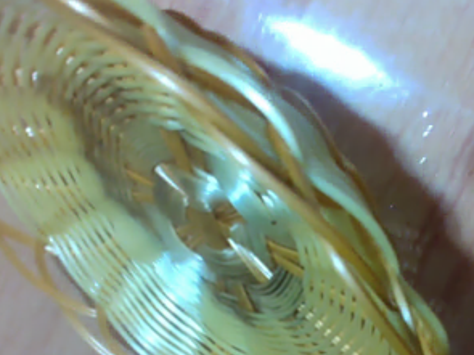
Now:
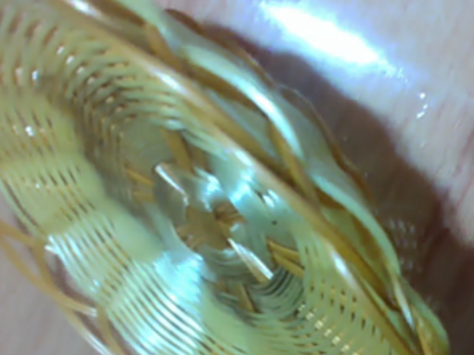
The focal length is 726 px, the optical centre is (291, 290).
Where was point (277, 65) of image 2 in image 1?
[283, 79]
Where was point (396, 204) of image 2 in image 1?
[392, 208]
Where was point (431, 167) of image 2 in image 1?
[426, 173]
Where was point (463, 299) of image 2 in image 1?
[455, 299]
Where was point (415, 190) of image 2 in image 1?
[411, 194]
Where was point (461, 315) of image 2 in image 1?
[453, 315]
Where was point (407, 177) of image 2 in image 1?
[403, 182]
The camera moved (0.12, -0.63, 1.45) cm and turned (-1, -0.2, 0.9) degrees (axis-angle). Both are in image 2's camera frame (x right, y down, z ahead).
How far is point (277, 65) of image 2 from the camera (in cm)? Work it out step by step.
Match in image 1: (283, 79)
Lens distortion: small
With the camera's turn undone = (283, 79) rotated by (1, 0.2, -0.9) degrees = (282, 65)
Parallax in x = 282 - 277 = 5 px, too small to triangulate
Depth by eye ≈ 27.5 cm
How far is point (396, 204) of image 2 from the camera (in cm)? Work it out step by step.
Match in image 1: (392, 208)
Lens distortion: small
With the camera's turn undone = (392, 208) rotated by (1, 0.2, -0.9) degrees = (393, 193)
Parallax in y = 193 - 204 = -11 px
Pixels from centre = 193 - 290 = -97 px
Depth = (focal length * move down - pixels from centre * move ahead) / parallax = (726 * (-0.63) - (-97) * 1.45) / (-11) = (-457.38 - (-140.65)) / (-11) = -316.73 / (-11) = 28.8 cm
